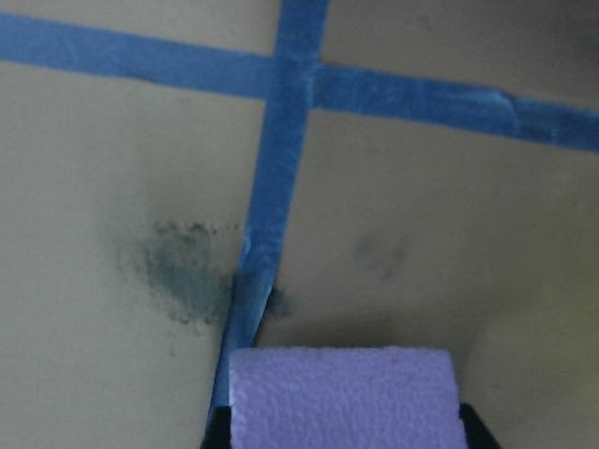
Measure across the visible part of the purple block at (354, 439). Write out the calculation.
Actual size ≈ 5.3 cm
Edge pixels: (231, 439), (464, 439)
Size in the image = 464 − 231 = 233 px
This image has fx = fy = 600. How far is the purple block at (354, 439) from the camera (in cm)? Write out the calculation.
Depth = focal length × actual size ÷ size in the image = 600 × 5.3 ÷ 233 = 13.6 cm
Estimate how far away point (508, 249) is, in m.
0.159
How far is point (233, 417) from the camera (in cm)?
14.1
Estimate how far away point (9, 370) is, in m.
0.163
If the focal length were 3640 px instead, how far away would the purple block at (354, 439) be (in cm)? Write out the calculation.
Depth = focal length × actual size ÷ size in the image = 3640 × 5.3 ÷ 233 = 82.8 cm
